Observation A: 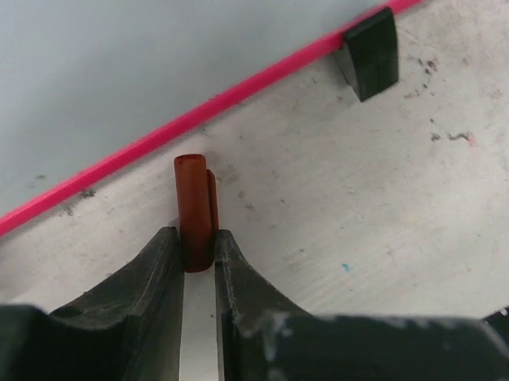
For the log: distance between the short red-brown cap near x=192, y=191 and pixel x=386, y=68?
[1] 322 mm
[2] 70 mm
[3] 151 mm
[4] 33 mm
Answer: [2]
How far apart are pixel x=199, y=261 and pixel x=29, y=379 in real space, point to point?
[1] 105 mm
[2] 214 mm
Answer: [1]
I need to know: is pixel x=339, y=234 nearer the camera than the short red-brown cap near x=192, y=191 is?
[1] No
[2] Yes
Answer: [1]
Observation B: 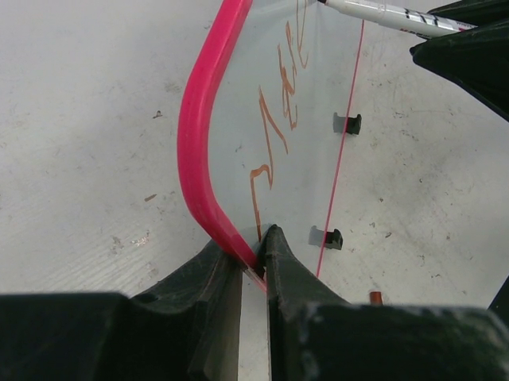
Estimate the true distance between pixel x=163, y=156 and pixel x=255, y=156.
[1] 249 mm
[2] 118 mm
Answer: [1]
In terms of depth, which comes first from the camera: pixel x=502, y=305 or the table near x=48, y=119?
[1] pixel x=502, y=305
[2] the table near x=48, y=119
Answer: [2]
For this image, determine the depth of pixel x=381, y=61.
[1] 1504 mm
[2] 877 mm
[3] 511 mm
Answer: [3]
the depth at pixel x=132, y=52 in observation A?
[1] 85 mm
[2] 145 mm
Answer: [1]
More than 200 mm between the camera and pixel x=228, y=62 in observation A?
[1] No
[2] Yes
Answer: [1]
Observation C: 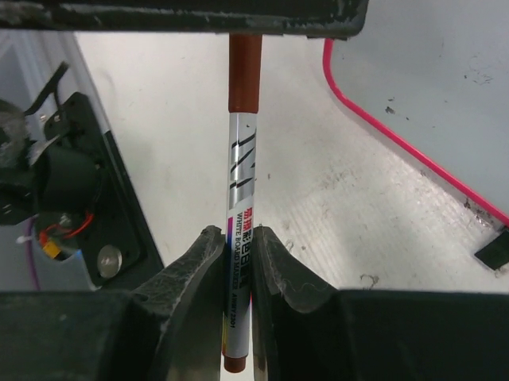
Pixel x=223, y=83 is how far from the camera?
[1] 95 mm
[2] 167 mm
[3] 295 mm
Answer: [3]
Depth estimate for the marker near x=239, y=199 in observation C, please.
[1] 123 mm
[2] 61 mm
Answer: [1]
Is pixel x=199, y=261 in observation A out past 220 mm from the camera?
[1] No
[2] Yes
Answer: [1]
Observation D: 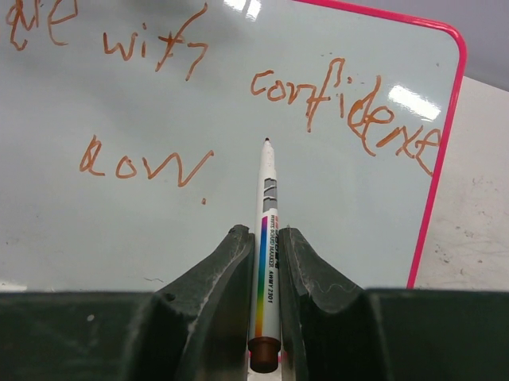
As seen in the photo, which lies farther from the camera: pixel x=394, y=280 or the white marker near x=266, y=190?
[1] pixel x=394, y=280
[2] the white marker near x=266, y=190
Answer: [1]
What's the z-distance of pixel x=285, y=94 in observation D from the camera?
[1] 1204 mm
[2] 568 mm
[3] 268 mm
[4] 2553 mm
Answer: [3]
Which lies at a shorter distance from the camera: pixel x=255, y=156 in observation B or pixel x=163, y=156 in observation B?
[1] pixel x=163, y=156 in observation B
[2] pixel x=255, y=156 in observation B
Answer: [2]
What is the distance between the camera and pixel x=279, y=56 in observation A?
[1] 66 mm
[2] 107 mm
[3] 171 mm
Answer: [2]
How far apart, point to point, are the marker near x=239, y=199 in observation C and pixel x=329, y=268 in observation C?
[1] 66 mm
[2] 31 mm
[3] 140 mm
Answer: [3]
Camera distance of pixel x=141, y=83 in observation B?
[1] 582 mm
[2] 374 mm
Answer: [2]
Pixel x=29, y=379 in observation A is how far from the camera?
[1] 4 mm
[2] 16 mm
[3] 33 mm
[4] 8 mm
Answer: [3]
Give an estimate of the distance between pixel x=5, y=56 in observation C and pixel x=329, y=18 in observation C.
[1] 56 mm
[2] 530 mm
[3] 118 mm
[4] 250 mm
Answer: [2]
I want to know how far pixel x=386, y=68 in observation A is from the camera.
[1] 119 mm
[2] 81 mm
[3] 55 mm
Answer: [1]
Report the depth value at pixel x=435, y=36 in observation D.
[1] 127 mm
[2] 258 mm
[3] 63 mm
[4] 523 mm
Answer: [2]
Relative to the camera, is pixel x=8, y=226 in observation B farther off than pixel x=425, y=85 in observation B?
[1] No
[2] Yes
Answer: [1]
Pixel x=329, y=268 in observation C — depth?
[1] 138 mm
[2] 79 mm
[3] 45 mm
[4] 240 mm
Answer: [4]
